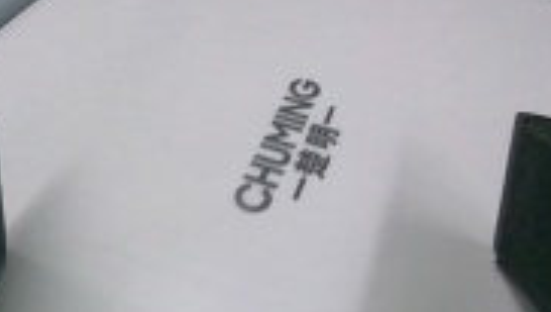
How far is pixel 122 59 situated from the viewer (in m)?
0.144

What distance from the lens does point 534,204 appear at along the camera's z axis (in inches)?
3.68

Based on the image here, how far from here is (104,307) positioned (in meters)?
0.089

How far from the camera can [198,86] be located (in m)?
0.135

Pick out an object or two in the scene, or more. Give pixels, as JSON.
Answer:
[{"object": "lid", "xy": [183, 113]}]

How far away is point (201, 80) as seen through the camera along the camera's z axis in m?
0.138
